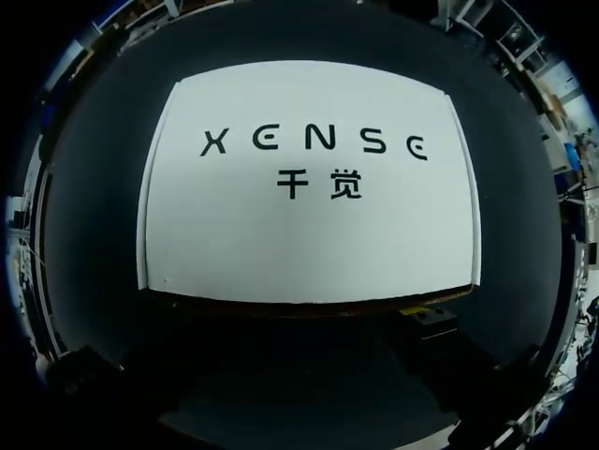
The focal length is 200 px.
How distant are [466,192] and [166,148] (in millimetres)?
197

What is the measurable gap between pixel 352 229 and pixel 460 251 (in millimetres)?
73

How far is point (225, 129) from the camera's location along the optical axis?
0.095 m

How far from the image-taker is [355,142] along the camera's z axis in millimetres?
96

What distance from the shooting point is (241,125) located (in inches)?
3.77

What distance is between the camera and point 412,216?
0.094m

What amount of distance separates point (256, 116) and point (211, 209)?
0.058 metres

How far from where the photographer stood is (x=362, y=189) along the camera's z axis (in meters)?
0.095

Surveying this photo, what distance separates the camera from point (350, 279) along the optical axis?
0.091 metres

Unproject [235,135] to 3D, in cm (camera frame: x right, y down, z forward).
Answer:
(-4.0, -5.3, 9.5)

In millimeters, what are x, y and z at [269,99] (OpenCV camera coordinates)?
(-23, -79, 97)

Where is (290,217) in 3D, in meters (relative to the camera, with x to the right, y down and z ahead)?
(-0.008, -0.007, 0.094)

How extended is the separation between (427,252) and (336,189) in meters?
0.061

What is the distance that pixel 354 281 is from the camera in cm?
9.1

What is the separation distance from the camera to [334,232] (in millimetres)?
94

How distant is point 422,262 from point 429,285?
15 millimetres

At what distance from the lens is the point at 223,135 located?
95 millimetres

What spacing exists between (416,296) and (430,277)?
0.045 feet
